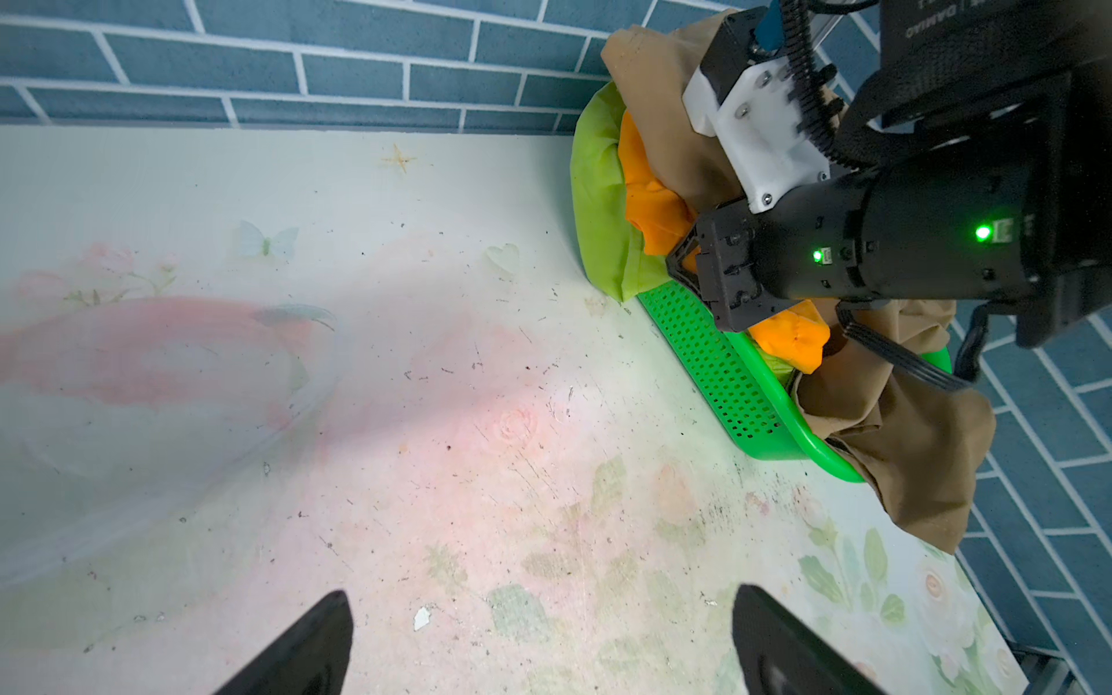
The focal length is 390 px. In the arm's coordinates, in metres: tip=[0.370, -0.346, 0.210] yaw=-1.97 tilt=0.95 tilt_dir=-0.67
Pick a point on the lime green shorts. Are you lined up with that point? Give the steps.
Lime green shorts: pixel (601, 210)
Spot straight below the gripper: (438, 583)
Gap right in the image ≈ 0.105 m
Gap up in the image ≈ 0.276 m
Image right, in the arm's axes = (cos(yaw), sin(yaw)) = (cos(-1.97), sin(-1.97)) = (-0.389, -0.921)
Image up, in the arm's axes = (-sin(yaw), cos(yaw)) = (0.921, -0.389)
Move = gap right × image right + gap up × image up = 0.105 × (-0.389, -0.921) + 0.276 × (0.921, -0.389) = (0.213, -0.204) m
New position = tip + move = (0.370, -0.346) + (0.213, -0.204) = (0.583, -0.550) m
Distance to move = √(0.213² + (-0.204)²) = 0.295 m
Lined up (within 0.02 m)? 0.295 ≥ 0.02, so no
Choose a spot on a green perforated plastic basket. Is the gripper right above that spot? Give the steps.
Green perforated plastic basket: pixel (716, 361)
Spot straight below the gripper: (438, 583)
Gap right in the image ≈ 0.230 m
Gap up in the image ≈ 0.168 m
Image right, in the arm's axes = (cos(yaw), sin(yaw)) = (cos(-1.97), sin(-1.97)) = (-0.389, -0.921)
Image up, in the arm's axes = (-sin(yaw), cos(yaw)) = (0.921, -0.389)
Move = gap right × image right + gap up × image up = 0.230 × (-0.389, -0.921) + 0.168 × (0.921, -0.389) = (0.065, -0.277) m
New position = tip + move = (0.370, -0.346) + (0.065, -0.277) = (0.435, -0.623) m
Distance to move = √(0.065² + (-0.277)²) = 0.285 m
Lined up (within 0.02 m)? 0.285 ≥ 0.02, so no
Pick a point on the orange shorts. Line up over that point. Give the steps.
Orange shorts: pixel (653, 204)
Spot straight below the gripper: (438, 583)
Gap right in the image ≈ 0.109 m
Gap up in the image ≈ 0.223 m
Image right, in the arm's axes = (cos(yaw), sin(yaw)) = (cos(-1.97), sin(-1.97)) = (-0.389, -0.921)
Image up, in the arm's axes = (-sin(yaw), cos(yaw)) = (0.921, -0.389)
Move = gap right × image right + gap up × image up = 0.109 × (-0.389, -0.921) + 0.223 × (0.921, -0.389) = (0.163, -0.187) m
New position = tip + move = (0.370, -0.346) + (0.163, -0.187) = (0.533, -0.533) m
Distance to move = √(0.163² + (-0.187)²) = 0.248 m
Lined up before moving (within 0.02 m)? 0.248 ≥ 0.02, so no
